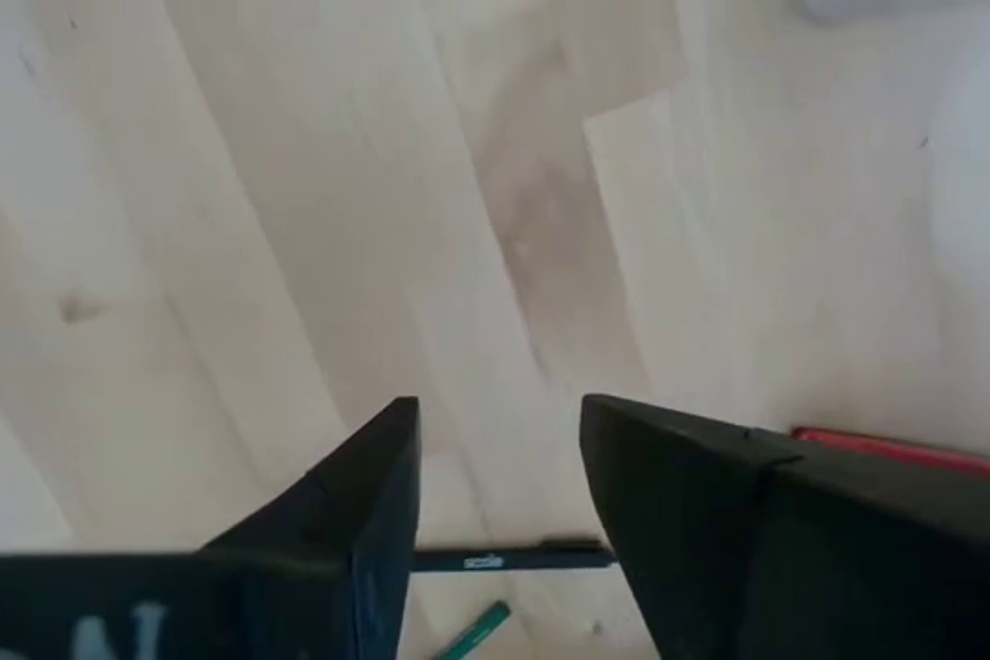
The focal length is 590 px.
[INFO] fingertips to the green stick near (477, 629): 25.1 centimetres
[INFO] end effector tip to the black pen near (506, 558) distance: 21.8 centimetres
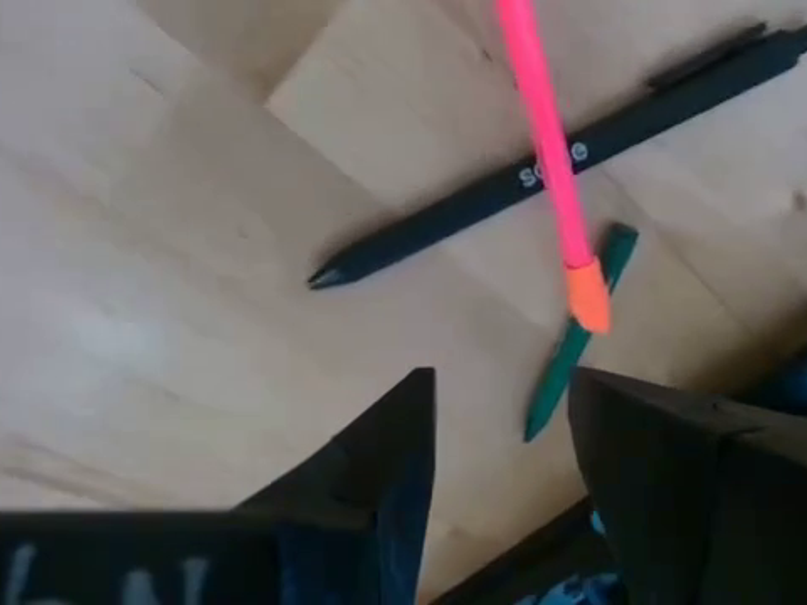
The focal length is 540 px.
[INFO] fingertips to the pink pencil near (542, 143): 6.4 centimetres
